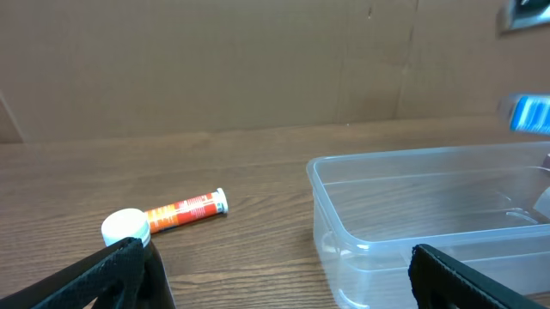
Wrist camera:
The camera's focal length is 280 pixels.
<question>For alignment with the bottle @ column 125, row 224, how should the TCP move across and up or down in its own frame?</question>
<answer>left: 10.6 cm; down: 5.8 cm</answer>
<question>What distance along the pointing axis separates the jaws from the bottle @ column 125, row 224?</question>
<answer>8.4 cm</answer>
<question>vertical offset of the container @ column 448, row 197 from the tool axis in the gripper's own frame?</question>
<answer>down: 13.4 cm</answer>
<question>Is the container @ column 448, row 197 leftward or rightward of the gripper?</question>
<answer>right</answer>
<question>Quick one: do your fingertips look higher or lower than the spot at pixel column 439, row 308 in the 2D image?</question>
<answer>higher</answer>
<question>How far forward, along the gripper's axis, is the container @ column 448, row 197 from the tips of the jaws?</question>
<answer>22.8 cm</answer>
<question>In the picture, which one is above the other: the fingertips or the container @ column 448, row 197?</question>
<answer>the container @ column 448, row 197</answer>
